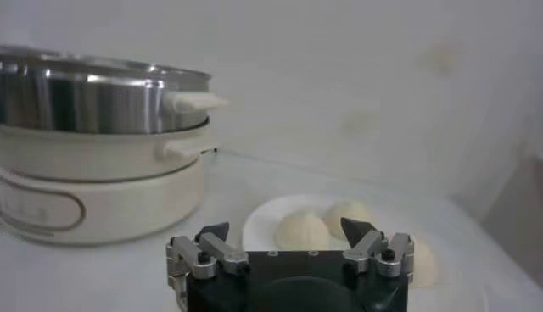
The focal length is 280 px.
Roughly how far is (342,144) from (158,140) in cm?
47.3

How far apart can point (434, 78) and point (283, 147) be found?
37.4 centimetres

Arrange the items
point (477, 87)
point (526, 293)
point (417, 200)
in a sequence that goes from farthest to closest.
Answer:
point (417, 200) → point (477, 87) → point (526, 293)

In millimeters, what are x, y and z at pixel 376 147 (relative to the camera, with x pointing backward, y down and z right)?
(-665, -34, 245)

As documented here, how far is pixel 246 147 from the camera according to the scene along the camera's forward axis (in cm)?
74.1

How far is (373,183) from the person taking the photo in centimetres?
68.9

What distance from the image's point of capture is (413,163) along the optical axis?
2.151 feet

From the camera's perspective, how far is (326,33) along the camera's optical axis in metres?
0.650

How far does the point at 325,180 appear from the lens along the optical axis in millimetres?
706

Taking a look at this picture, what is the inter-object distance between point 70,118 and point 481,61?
2.367 ft

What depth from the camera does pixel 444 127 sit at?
0.623 meters

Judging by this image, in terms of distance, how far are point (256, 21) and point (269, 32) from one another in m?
0.042

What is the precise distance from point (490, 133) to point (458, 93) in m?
0.114

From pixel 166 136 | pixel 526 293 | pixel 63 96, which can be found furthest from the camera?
pixel 526 293

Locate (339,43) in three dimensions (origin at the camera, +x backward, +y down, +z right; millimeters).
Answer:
(-641, -271, 152)

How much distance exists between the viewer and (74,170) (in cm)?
28.1

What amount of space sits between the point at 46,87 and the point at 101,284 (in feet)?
0.649

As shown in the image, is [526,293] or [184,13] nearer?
[526,293]

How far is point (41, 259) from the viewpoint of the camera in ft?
0.952

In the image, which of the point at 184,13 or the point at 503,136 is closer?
the point at 503,136

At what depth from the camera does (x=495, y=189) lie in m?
0.631

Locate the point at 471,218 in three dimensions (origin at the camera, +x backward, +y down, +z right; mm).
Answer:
(-649, 134, 464)

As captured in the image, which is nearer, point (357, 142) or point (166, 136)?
point (166, 136)
